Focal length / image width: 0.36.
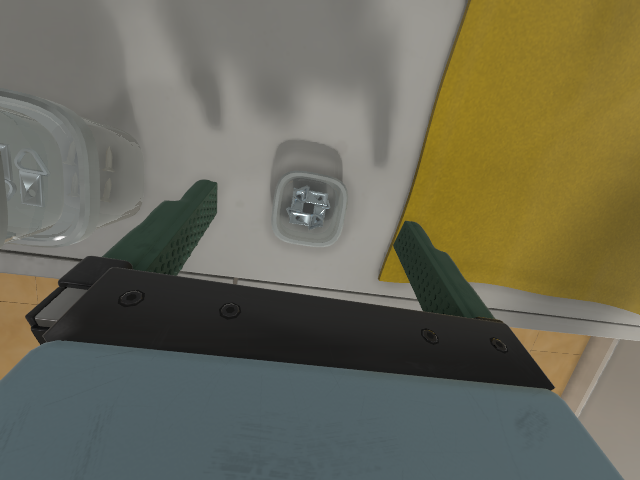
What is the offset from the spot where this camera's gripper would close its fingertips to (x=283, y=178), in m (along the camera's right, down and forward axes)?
(-0.021, -0.028, 0.019)

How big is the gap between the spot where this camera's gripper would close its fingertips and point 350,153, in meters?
0.072

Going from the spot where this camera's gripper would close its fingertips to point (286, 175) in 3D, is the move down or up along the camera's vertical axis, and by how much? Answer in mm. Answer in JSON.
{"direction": "up", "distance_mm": 30}

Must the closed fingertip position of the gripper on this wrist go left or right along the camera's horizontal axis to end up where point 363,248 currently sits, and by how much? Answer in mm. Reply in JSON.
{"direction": "right", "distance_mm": 41}

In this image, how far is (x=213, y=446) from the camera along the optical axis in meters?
0.037

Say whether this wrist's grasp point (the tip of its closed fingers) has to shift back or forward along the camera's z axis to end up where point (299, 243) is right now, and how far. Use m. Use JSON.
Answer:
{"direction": "forward", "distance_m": 0.032}

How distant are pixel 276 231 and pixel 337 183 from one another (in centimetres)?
5.5

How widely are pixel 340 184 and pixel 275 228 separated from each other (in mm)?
55

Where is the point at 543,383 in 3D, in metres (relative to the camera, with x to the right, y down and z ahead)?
(0.055, 0.035, 0.062)

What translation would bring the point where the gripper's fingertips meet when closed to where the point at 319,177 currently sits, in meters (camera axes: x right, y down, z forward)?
(0.004, -0.029, 0.022)

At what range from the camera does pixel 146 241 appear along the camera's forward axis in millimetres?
87

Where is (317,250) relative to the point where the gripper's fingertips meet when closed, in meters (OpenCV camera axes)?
(0.002, 0.023, 0.059)

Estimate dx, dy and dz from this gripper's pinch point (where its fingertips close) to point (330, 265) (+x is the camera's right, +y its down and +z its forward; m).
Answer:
(0.013, 0.036, 0.063)

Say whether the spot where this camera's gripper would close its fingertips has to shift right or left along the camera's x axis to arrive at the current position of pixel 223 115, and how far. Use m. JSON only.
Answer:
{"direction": "left", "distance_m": 0.064}

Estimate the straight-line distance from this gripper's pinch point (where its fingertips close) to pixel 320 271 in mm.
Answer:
76

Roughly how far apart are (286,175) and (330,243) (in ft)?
0.189

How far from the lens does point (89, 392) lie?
39mm

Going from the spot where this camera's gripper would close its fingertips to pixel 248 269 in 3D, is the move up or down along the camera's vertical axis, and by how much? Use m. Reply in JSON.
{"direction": "down", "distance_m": 0.039}

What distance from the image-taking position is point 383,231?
0.698 feet

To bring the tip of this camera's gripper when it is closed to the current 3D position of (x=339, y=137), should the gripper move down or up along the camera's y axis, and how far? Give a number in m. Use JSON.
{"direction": "up", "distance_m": 0.063}
